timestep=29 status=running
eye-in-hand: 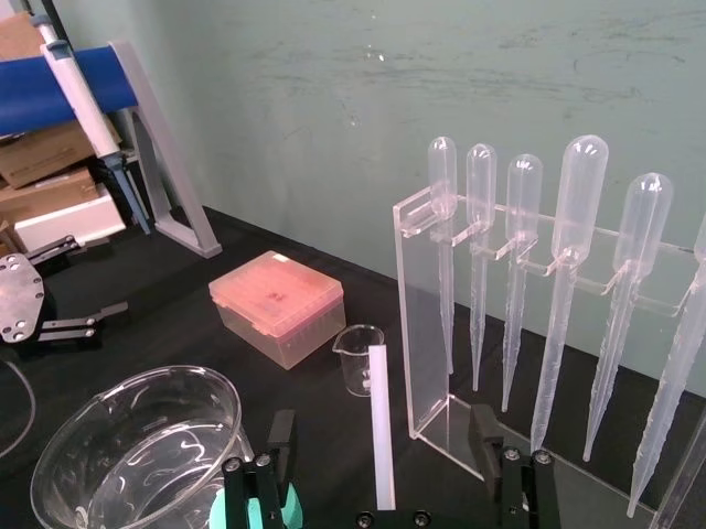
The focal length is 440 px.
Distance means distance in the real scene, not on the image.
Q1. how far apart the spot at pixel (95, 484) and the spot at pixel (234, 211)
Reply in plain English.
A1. Straight line: 115 cm.

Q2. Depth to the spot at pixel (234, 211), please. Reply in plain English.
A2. Close to 132 cm.

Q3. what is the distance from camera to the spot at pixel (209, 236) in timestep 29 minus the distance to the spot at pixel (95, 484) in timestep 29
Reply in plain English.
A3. Something like 38 cm.

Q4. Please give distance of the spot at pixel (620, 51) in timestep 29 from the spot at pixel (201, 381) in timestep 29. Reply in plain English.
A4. About 54 cm apart.

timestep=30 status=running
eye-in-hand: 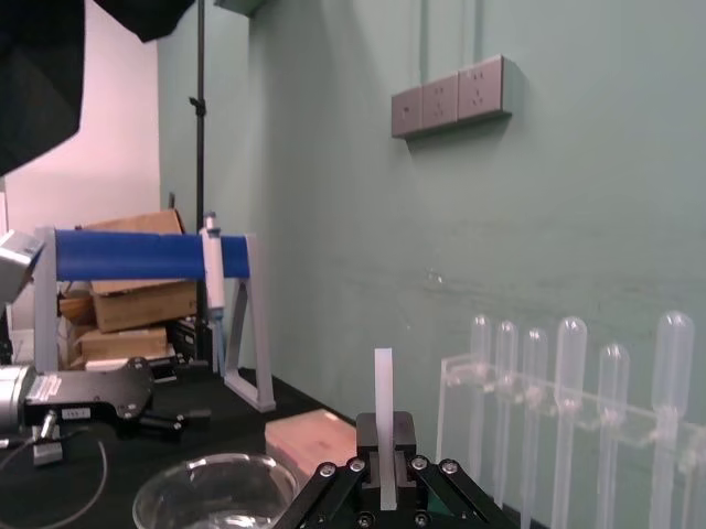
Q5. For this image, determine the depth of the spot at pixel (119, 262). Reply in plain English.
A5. 58 cm or so.

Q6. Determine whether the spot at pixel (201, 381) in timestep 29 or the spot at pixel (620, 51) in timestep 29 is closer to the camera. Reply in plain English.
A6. Should be the spot at pixel (201, 381) in timestep 29.

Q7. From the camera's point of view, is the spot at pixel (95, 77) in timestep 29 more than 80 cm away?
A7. Nope

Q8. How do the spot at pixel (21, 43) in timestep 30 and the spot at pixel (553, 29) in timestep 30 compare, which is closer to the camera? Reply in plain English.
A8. Pretty sure it's the spot at pixel (553, 29) in timestep 30.

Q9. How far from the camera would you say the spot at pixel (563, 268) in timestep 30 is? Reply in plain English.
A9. I'd say 67 cm.

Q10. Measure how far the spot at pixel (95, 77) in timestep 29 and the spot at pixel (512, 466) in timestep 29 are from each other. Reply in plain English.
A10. 58 cm

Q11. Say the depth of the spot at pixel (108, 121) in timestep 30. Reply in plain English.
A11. Close to 228 cm.

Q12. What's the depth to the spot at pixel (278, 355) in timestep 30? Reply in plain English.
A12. 140 cm, roughly.

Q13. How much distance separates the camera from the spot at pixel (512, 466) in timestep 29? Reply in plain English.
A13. Around 15 cm.

